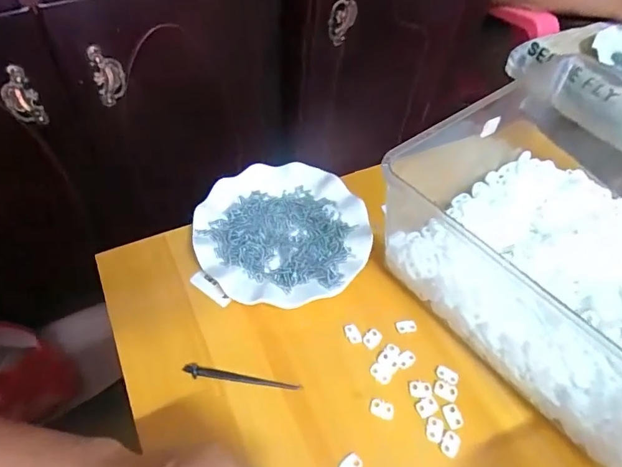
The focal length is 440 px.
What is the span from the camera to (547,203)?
50.3cm

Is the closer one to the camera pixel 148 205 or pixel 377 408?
pixel 377 408

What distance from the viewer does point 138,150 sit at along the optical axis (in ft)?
2.308

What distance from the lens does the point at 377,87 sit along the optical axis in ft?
2.715

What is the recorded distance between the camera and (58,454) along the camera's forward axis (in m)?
0.277

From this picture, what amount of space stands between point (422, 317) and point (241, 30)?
474 mm

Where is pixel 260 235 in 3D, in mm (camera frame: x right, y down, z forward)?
(-54, 2, 473)

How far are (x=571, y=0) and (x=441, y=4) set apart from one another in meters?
0.263

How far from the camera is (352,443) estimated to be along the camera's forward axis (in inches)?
14.30

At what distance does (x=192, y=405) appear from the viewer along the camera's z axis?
372mm

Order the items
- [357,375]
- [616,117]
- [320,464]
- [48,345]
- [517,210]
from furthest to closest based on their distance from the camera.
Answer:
[48,345], [616,117], [517,210], [357,375], [320,464]

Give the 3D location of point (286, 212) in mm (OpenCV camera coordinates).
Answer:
(-28, -23, 496)

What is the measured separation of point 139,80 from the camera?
25.20 inches

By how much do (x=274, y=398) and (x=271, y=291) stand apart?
0.321 feet

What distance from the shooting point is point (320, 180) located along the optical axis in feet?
1.689

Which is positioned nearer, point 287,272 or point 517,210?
point 287,272

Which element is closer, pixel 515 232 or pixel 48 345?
pixel 515 232

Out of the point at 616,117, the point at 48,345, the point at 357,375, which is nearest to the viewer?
the point at 357,375

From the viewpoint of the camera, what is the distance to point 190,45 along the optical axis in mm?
628

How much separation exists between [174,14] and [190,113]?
0.164 m

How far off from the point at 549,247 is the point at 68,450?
0.457 metres

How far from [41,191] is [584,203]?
2.410ft

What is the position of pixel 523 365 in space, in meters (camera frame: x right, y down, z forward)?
(0.171, 0.107, 0.373)
